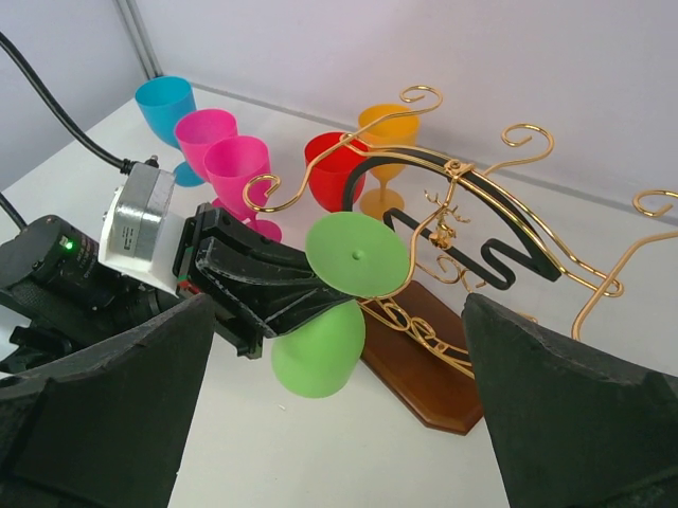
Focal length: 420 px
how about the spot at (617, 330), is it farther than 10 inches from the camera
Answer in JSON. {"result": true}
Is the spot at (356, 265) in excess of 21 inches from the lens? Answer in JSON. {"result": false}
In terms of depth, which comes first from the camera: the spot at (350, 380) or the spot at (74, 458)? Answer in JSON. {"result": "spot at (74, 458)"}
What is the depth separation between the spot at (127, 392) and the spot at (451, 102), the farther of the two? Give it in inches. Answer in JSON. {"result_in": 24.8}
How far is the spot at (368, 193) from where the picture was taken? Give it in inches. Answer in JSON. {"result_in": 28.1}
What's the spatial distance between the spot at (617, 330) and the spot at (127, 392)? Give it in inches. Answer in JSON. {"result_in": 24.6}
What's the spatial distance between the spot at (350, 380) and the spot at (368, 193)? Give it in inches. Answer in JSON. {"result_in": 13.0}
